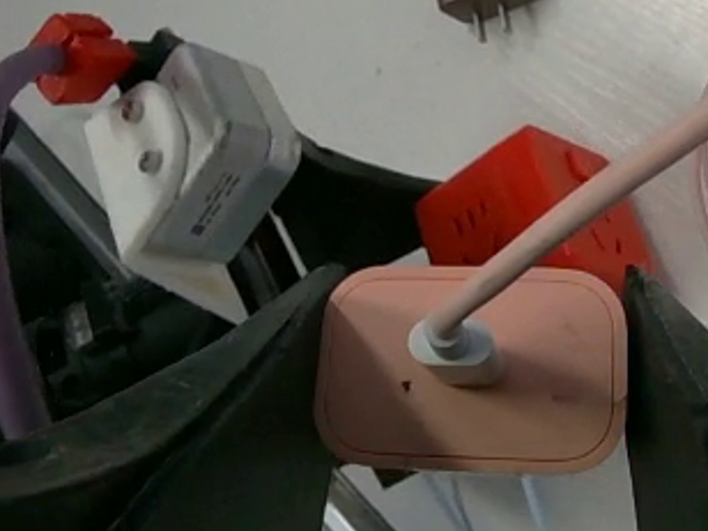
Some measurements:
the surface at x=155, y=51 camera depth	9 inches.
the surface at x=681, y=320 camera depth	4 inches.
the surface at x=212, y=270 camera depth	9 inches.
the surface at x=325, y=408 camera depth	5 inches.
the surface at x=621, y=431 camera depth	5 inches.
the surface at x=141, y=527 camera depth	3 inches.
